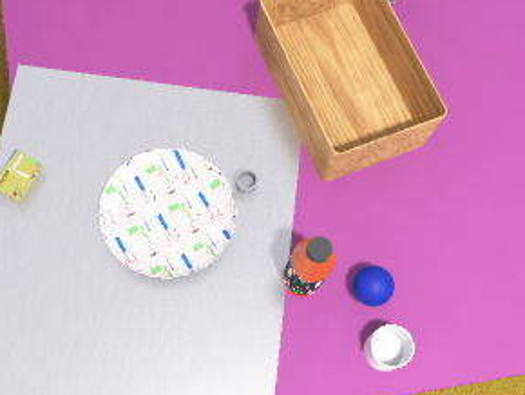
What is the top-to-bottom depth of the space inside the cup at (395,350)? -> 4 cm.
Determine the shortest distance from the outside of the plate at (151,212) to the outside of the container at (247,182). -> 1 cm.
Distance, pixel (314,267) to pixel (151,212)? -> 27 cm.
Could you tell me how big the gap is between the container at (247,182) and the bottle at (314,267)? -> 12 cm.
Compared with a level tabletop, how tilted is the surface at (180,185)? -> 0°.
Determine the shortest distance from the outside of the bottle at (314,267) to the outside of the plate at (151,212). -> 9 cm.
